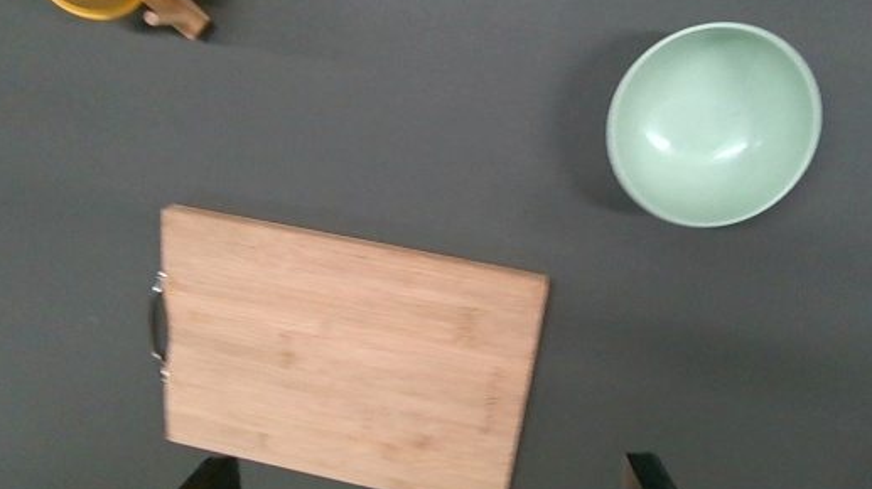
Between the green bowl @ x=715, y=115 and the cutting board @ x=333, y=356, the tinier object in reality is the green bowl.
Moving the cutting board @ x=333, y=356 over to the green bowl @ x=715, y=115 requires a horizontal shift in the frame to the right.
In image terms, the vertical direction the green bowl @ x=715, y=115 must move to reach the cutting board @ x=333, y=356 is down.
